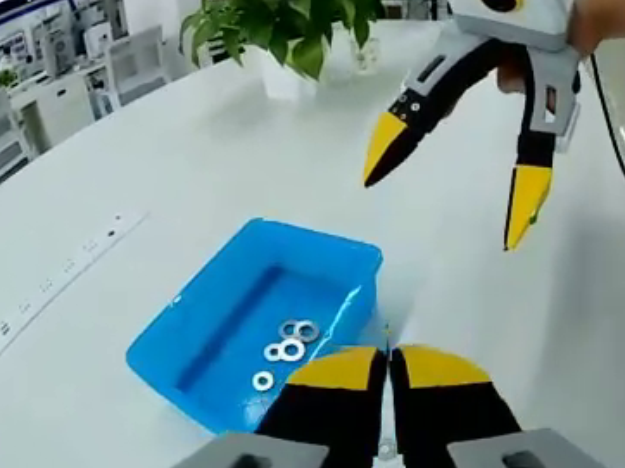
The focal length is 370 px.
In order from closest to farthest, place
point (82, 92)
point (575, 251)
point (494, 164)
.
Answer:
point (575, 251)
point (494, 164)
point (82, 92)

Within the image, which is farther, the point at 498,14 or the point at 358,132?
the point at 358,132

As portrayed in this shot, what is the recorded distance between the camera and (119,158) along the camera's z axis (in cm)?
62.1

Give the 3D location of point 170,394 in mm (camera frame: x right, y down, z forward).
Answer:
(-89, 97, 193)

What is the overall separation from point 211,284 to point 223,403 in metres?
0.09

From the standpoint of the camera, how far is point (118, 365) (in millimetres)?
272

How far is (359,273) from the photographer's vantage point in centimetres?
28.2

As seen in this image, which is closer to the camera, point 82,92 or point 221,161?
point 221,161

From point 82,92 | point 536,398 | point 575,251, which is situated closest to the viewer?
point 536,398

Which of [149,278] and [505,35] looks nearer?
[505,35]

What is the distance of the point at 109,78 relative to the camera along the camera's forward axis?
2021 mm

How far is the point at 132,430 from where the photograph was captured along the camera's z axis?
22.3 cm

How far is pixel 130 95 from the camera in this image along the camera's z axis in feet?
7.10

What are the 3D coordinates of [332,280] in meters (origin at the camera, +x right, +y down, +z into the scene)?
(0.016, 0.039, 0.304)

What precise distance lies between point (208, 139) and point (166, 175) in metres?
0.12

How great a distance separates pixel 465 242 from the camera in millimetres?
323

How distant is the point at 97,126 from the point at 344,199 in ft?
2.61

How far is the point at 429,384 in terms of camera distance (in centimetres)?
8.5

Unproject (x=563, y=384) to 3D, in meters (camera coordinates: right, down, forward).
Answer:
(0.164, 0.112, 0.192)

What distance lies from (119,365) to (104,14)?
5911 mm

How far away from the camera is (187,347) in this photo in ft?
0.86

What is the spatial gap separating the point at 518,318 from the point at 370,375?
20.7 cm

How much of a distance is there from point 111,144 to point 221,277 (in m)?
0.59
